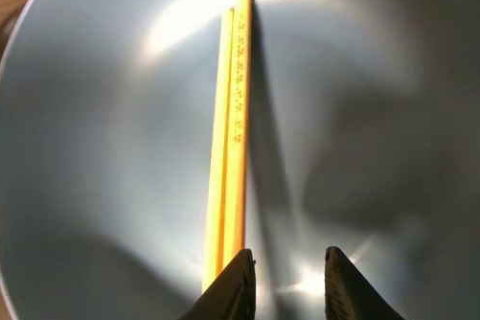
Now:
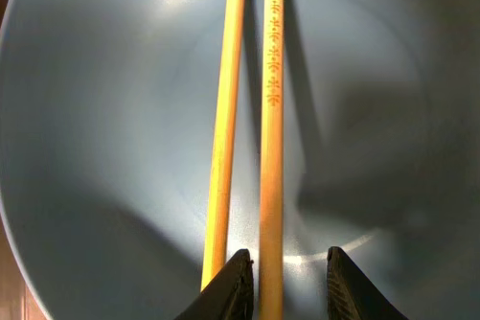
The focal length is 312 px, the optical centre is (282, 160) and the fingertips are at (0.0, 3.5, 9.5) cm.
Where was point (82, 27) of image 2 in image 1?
[72, 76]
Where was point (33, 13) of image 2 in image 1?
[25, 62]
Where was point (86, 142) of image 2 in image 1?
[77, 185]
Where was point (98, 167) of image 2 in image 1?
[88, 208]
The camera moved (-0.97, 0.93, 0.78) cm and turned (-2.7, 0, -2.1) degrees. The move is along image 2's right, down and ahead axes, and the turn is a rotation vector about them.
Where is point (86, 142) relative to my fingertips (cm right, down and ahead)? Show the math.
Same point in image 1: (77, 185)
Lens distortion: small
With the camera's turn undone = (77, 185) rotated by (2.7, 0, 2.1) degrees = (77, 163)
Shift in y = 163 - 142 = 21 px
Pixels from centre = 163 - 160 = 3 px
Depth = (focal length * move down - pixels from centre * move ahead) / shift = (312 * 0.93 - 3 * 0.78) / 21 = (290.16 - 2.34) / 21 = 287.82 / 21 = 13.7 cm
Right of the camera = (x - centre x) * depth / focal length = (86 - 282) * 13.7 / 312 = -8.6 cm
Down from the camera = (y - centre y) * depth / focal length = (142 - 160) * 13.7 / 312 = -0.8 cm
Offset = (right, down, depth) - fingertips = (-8.6, -0.8, 13.7) - (0.0, 3.5, 9.5) = (-8.6, -4.3, 4.2) cm
Would the fingertips close on that exact spot? no
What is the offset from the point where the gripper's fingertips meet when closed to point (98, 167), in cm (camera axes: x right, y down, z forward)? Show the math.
Same point in image 1: (88, 208)
Lens distortion: small
With the camera's turn undone = (88, 208) rotated by (2.7, 0, 2.1) degrees = (88, 186)
Shift in y = 186 - 167 = 19 px
Pixels from centre = 186 - 160 = 26 px
Depth = (focal length * move down - pixels from centre * move ahead) / shift = (312 * 0.93 - 26 * 0.78) / 19 = (290.16 - 20.28) / 19 = 269.88 / 19 = 14.2 cm
Right of the camera = (x - centre x) * depth / focal length = (98 - 282) * 14.2 / 312 = -8.4 cm
Down from the camera = (y - centre y) * depth / focal length = (167 - 160) * 14.2 / 312 = 0.3 cm
Offset = (right, down, depth) - fingertips = (-8.4, 0.3, 14.2) - (0.0, 3.5, 9.5) = (-8.4, -3.2, 4.7) cm
Would the fingertips close on that exact spot? no
